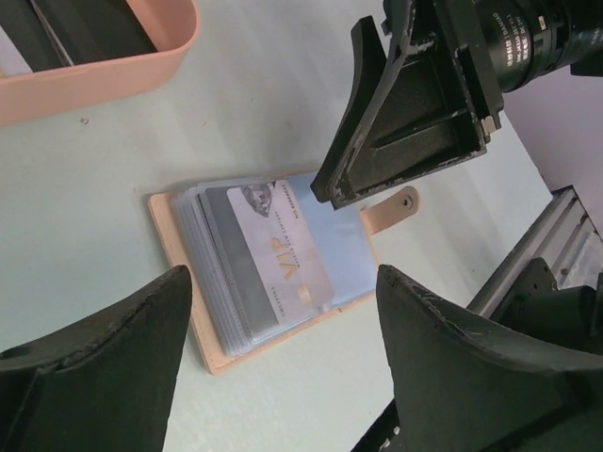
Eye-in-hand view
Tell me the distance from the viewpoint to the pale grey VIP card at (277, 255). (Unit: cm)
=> About 24.5 cm
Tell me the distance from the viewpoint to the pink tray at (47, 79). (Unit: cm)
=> About 17.0 cm
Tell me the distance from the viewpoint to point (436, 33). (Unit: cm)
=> About 20.0 cm
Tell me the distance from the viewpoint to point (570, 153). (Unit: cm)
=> About 59.4 cm
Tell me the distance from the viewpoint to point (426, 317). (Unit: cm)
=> About 9.8 cm
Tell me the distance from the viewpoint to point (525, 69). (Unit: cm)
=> About 23.3 cm
